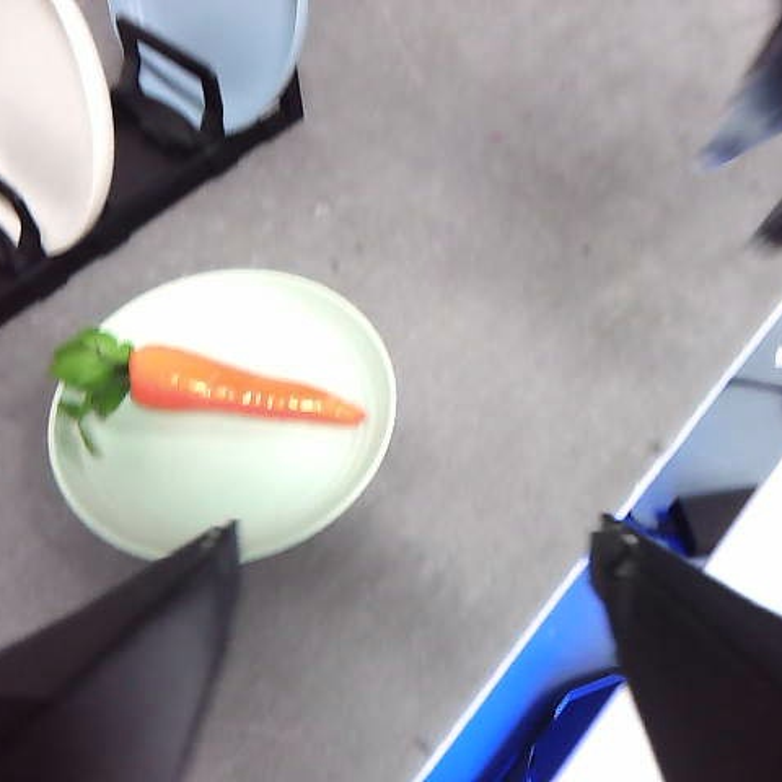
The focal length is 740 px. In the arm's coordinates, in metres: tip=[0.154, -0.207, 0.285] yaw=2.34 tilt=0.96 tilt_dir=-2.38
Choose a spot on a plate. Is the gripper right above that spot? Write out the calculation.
Plate: pixel (212, 479)
Spot straight below the gripper: (412, 767)
Offset right in the picture ≈ -0.120 m
Offset up in the picture ≈ 0.151 m
Picture right, in the arm's axes = (cos(yaw), sin(yaw)) = (cos(2.34), sin(2.34)) = (-0.696, 0.718)
Picture up, in the arm's axes = (-sin(yaw), cos(yaw)) = (-0.718, -0.696)
Move = offset right · picture right + offset up · picture up = -0.120 · (-0.696, 0.718) + 0.151 · (-0.718, -0.696) = (-0.025, -0.191) m
Goal = tip + move = (0.154, -0.207) + (-0.025, -0.191) = (0.129, -0.398) m
Distance to move = √((-0.025)² + (-0.191)²) = 0.193 m
Lined up (within 0.02 m)? 0.193 ≥ 0.02, so no
